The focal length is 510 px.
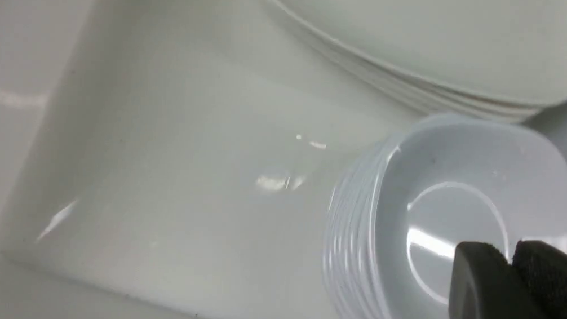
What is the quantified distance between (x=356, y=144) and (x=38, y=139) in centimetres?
20.4

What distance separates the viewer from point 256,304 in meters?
0.32

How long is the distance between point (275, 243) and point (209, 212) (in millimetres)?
48

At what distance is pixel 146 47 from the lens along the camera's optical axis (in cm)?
34.2

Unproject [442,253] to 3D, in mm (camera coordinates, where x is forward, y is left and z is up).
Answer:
(268, -85, -50)

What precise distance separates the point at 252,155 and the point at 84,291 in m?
0.13

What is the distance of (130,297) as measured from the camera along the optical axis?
30.7 cm

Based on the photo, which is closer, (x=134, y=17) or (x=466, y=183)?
(x=466, y=183)

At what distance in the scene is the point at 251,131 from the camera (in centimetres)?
34.4

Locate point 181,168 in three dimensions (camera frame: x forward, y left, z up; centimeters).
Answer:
(32.9, 6.5, -0.6)

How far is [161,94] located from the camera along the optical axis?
33.7cm

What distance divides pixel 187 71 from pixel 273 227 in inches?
4.70

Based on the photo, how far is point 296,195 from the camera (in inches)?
13.44

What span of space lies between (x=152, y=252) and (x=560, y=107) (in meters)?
0.30

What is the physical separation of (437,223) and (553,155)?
0.07m

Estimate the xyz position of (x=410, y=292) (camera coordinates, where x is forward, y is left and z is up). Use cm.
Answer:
(25.3, -6.3, -6.7)

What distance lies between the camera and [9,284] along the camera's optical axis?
29.5 centimetres

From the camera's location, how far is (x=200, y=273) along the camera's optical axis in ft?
1.04

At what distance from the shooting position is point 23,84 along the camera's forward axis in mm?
320
